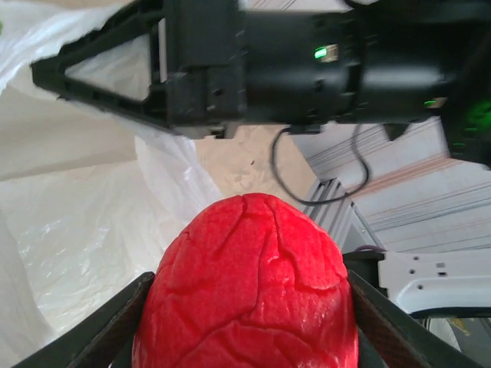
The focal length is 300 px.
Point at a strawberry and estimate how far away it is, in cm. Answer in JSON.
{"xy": [245, 284], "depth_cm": 7.0}
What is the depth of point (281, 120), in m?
0.151
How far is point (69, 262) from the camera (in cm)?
28.2
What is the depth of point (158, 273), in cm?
8.3
